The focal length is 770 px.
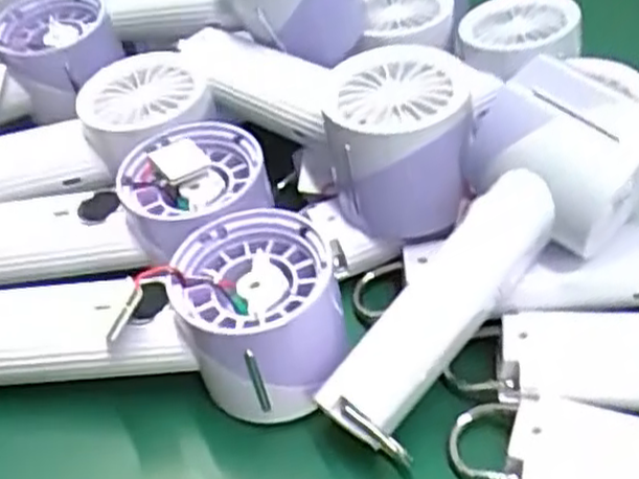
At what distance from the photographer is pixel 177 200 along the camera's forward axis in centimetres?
33.1

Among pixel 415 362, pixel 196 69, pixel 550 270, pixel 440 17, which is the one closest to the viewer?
pixel 415 362

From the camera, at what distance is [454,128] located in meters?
0.310

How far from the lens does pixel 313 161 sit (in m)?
0.362

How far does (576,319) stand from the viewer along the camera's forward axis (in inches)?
12.32

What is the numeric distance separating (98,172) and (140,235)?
6.0cm

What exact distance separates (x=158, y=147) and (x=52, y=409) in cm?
11.8

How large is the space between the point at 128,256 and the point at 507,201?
0.157 m

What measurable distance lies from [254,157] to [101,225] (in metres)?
0.071

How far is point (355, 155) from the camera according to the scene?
0.314m

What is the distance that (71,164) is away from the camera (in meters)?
0.364

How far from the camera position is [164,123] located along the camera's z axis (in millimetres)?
347

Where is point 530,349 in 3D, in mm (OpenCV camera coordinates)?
(85, 44, 306)

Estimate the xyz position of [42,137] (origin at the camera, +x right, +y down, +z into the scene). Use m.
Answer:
(-0.137, -0.050, 0.380)

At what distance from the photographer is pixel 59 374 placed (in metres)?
0.306

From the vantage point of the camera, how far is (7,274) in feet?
1.106

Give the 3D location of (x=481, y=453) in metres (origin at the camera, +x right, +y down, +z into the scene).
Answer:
(0.063, 0.083, 0.297)

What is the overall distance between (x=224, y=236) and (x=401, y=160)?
0.256 feet

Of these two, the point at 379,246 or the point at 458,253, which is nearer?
the point at 458,253

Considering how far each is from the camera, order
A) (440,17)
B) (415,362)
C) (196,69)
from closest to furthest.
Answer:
(415,362)
(196,69)
(440,17)

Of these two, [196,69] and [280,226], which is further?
[196,69]

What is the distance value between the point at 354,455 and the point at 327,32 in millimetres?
272

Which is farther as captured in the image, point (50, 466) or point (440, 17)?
point (440, 17)
